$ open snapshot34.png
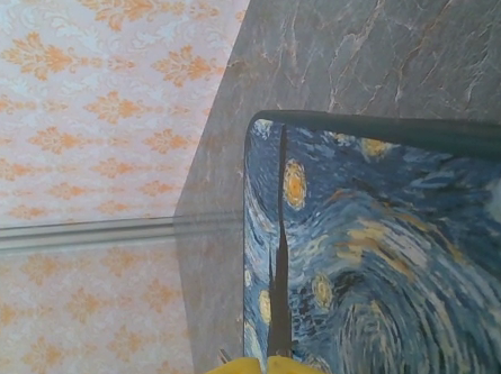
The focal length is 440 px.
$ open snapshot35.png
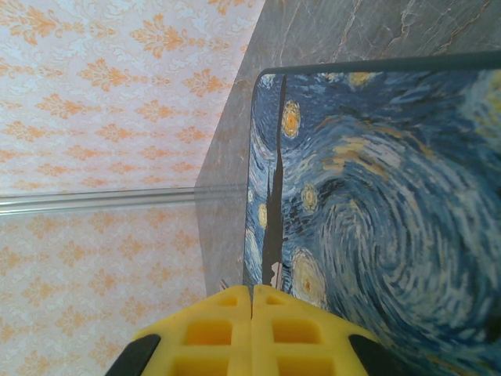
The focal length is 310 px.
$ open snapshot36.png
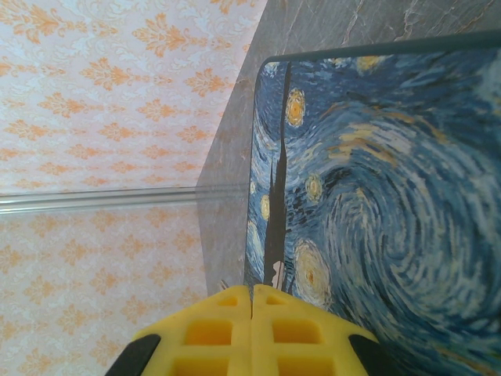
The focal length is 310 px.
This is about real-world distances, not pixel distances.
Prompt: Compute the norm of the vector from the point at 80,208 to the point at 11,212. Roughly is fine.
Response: 14 cm

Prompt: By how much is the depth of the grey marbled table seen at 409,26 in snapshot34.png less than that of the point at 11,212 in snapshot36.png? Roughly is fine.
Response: 49 cm

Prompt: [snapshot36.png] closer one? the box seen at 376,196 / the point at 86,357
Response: the box seen at 376,196

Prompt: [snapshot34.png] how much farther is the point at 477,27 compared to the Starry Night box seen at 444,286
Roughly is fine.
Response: 7 cm

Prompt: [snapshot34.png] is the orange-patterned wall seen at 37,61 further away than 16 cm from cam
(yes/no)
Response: yes

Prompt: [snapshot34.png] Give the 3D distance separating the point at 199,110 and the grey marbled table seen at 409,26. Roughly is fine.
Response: 34 cm

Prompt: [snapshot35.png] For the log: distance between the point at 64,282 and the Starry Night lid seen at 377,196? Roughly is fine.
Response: 76 cm

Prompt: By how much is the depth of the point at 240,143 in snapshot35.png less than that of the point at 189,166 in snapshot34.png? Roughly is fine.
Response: 23 cm

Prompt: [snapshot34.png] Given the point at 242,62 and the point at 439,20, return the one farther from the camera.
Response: the point at 242,62

